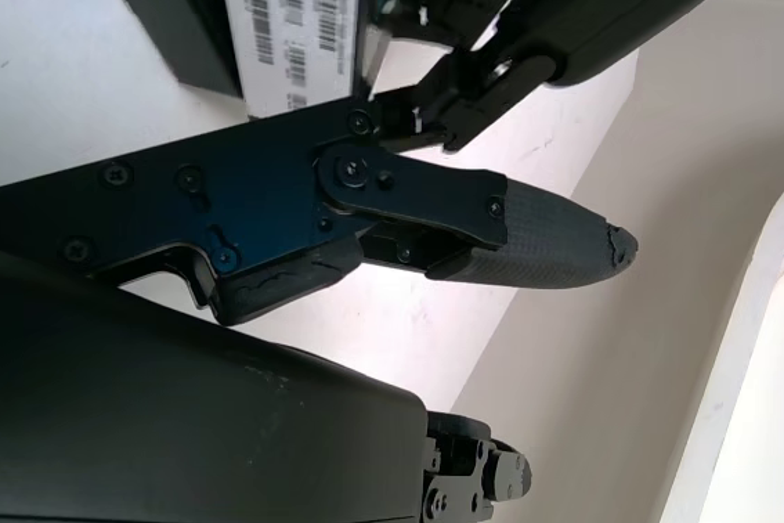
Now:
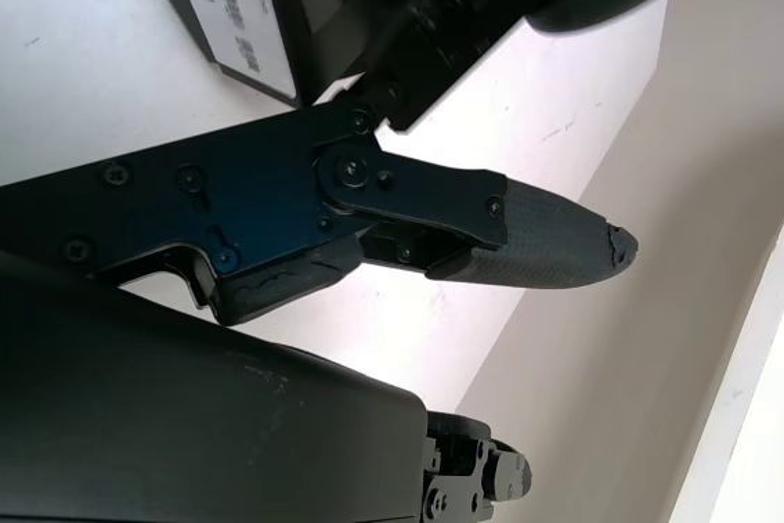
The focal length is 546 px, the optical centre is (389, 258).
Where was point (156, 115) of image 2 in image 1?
[132, 136]
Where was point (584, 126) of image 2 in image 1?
[563, 143]
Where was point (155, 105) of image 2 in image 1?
[130, 126]
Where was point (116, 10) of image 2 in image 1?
[91, 33]
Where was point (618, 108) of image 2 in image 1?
[597, 125]
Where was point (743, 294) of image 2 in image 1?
[722, 306]
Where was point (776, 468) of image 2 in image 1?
[759, 479]
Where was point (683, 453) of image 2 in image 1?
[668, 466]
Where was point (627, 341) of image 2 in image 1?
[610, 354]
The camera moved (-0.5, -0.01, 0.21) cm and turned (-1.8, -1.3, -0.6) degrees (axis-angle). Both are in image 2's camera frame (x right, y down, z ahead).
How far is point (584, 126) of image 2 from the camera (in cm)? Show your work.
Match in image 1: (563, 143)
Lens distortion: small
Corrected for the turn = (563, 143) rotated by (1.8, 1.3, 0.6) degrees = (579, 126)
Shift in x = 579 - 584 = -5 px, too small to triangulate
Estimated depth ~ 66.9 cm
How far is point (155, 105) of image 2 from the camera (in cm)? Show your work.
Match in image 1: (130, 126)
Lens distortion: small
Corrected for the turn = (130, 126) rotated by (1.8, 1.3, 0.6) degrees = (144, 107)
Shift in x = 144 - 155 = -11 px
Pixels from centre = 144 - 389 = -245 px
Depth = (focal length * move right - pixels from centre * move ahead) / shift = (546 * (-0.5) - (-245) * 0.21) / (-11) = (-273 - (-51.45)) / (-11) = -221.55 / (-11) = 20.1 cm
